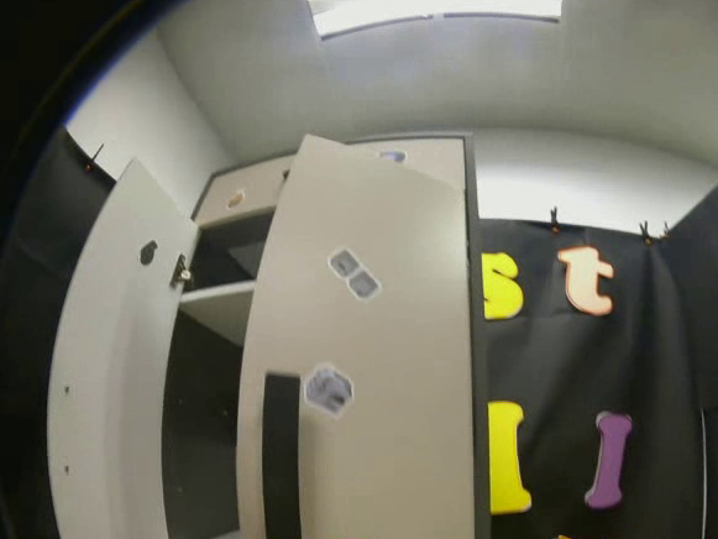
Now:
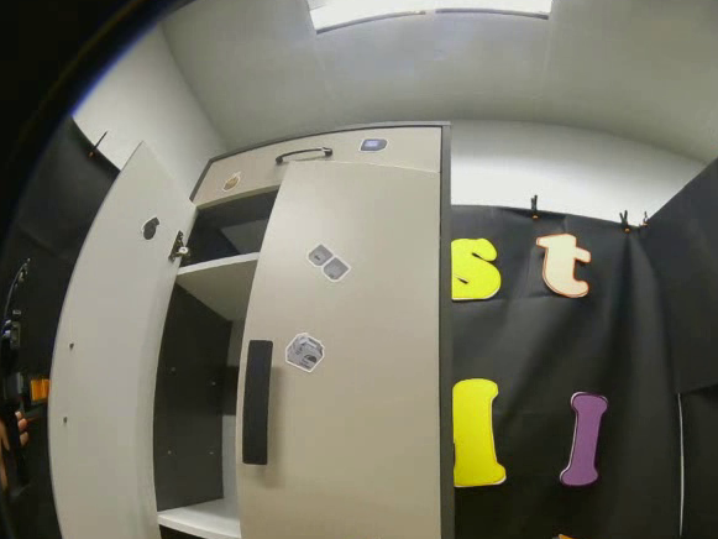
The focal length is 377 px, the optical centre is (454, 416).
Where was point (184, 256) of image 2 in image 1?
[187, 282]
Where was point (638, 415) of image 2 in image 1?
[662, 435]
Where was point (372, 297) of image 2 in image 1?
[398, 332]
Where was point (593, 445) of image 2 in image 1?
[618, 466]
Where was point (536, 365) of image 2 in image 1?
[562, 385]
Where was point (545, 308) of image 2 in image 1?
[569, 326]
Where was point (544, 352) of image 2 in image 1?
[569, 372]
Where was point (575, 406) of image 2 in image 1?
[600, 426]
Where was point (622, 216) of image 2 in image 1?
[642, 228]
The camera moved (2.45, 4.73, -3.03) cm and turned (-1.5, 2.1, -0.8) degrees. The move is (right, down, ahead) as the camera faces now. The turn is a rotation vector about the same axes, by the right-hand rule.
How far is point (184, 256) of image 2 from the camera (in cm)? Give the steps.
In image 1: (187, 282)
Lens distortion: too large to triangulate
Depth ≈ 48.5 cm
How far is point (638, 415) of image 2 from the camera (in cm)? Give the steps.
In image 1: (662, 435)
Lens distortion: too large to triangulate
Depth ≈ 99.4 cm
